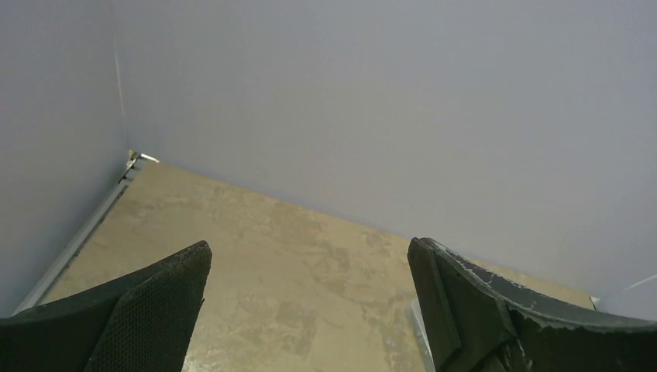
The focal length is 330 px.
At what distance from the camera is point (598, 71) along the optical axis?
471mm

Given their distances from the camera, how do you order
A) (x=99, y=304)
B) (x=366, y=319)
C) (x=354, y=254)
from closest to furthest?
(x=99, y=304), (x=366, y=319), (x=354, y=254)

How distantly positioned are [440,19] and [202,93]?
0.39m

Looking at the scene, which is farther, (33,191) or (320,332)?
(320,332)

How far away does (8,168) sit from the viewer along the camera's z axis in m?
0.39

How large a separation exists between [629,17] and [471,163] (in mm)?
282

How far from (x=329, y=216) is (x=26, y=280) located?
0.51 metres

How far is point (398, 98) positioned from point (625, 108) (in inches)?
13.62

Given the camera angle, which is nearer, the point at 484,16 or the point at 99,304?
the point at 99,304

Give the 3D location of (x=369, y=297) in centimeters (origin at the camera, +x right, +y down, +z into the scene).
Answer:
(7.0, 20.9, 63.8)

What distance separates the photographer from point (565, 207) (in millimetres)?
659

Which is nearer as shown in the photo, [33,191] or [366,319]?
[33,191]

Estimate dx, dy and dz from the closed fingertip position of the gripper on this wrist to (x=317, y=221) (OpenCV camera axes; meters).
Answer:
(-0.027, 0.045, 0.565)

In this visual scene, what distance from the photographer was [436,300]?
4.50 inches

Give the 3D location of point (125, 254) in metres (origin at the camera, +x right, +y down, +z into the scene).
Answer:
(-0.339, 0.107, 0.536)

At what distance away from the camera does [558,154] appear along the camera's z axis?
0.57 meters

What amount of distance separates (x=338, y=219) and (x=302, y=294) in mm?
196

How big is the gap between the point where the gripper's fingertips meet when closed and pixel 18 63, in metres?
0.43

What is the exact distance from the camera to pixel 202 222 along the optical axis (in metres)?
0.62

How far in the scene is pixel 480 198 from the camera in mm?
663

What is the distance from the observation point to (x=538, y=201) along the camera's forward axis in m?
0.66

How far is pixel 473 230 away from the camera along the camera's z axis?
733 mm

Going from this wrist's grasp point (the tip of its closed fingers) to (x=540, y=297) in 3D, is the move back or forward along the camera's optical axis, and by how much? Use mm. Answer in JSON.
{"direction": "back", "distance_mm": 62}

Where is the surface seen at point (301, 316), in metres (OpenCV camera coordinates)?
(-0.055, 0.219, 0.571)

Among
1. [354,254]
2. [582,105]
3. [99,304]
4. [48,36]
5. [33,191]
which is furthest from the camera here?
[354,254]

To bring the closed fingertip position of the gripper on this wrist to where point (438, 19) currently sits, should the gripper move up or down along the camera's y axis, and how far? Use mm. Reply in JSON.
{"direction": "up", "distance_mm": 252}

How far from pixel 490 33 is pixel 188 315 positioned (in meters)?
0.50
